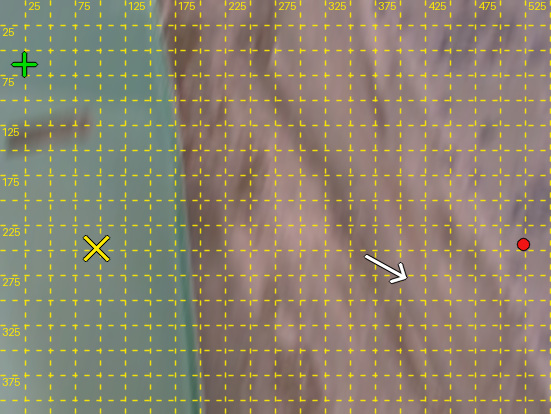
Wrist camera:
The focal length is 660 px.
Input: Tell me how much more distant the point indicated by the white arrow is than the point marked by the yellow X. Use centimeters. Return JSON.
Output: {"answer_cm": 20.9}
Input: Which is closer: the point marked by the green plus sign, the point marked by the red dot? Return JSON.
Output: {"answer": "point marked by the green plus sign"}
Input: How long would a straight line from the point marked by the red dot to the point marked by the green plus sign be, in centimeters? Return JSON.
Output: {"answer_cm": 36.8}
